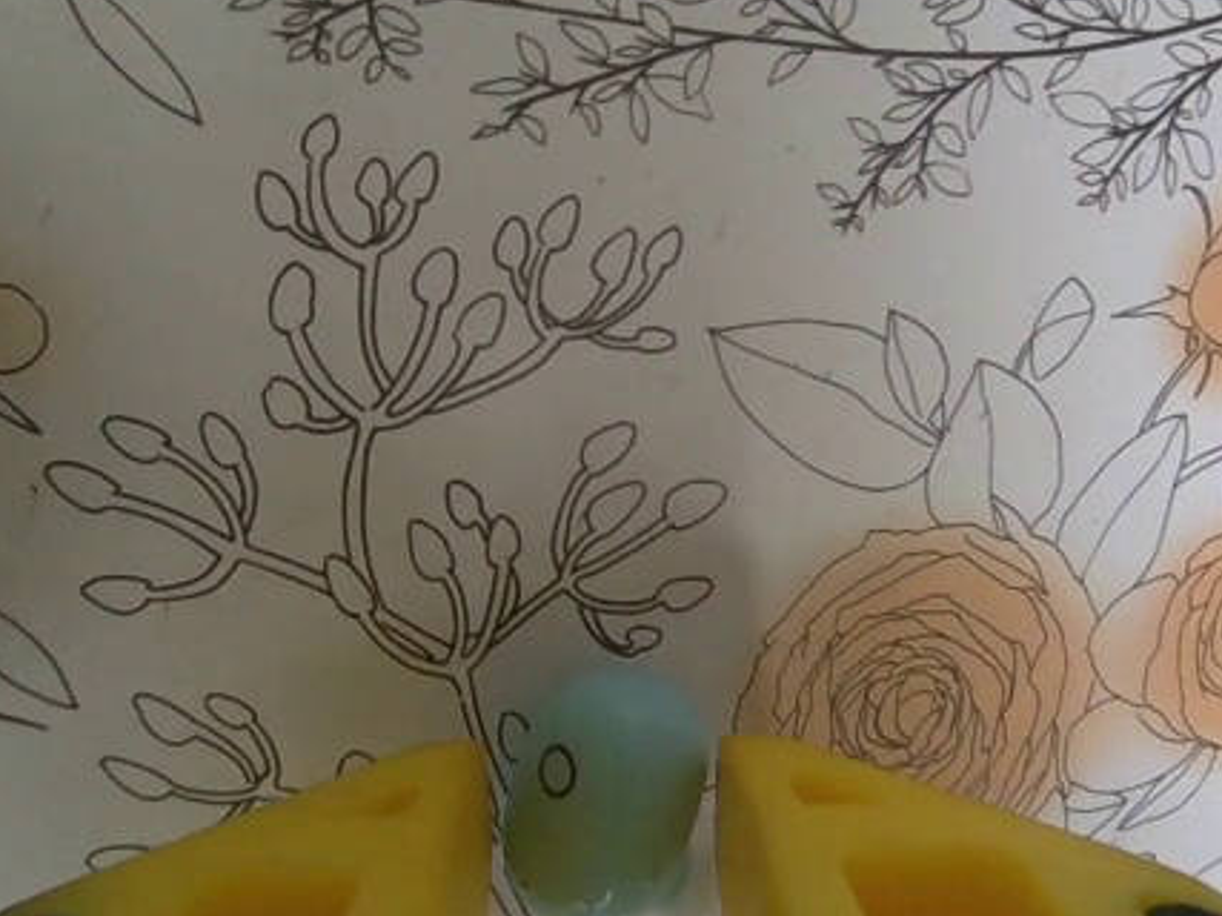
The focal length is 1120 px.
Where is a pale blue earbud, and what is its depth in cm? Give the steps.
Position in the image: (613, 768)
Edges: (512, 778), (694, 816)
Size in pixels = √((694 - 512)² + (816 - 778)²) = 186 px
Actual size ≈ 1.6 cm
Distance = focal length · actual size / size in pixels = 1120 · 1.6 / 186 = 9.6 cm
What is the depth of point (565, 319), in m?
0.09
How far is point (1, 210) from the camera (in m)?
0.08
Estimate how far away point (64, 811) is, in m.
0.09
